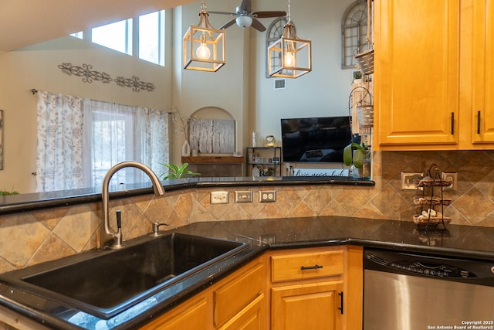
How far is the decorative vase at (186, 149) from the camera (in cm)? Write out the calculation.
Endpoints: (186, 140), (185, 156)
True size ≈ 34.7 cm
Apparent size = √((186 − 185)² + (156 − 140)²) = 16 px
Focal length ≈ 320 px
Depth = focal length × true size / apparent size = 320 × 34.7 / 16 = 694.0 cm
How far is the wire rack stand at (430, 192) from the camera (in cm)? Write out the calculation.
Endpoints: (433, 163), (431, 229)
True size ≈ 37.3 cm
Apparent size = √((433 − 431)² + (229 − 163)²) = 66 px
Depth = focal length × true size / apparent size = 320 × 37.3 / 66 = 180.8 cm
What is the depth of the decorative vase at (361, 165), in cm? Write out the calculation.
Endpoints: (361, 148), (361, 177)
True size ≈ 20.1 cm
Apparent size = 177 − 148 = 29 px
Depth = focal length × true size / apparent size = 320 × 20.1 / 29 = 221.8 cm
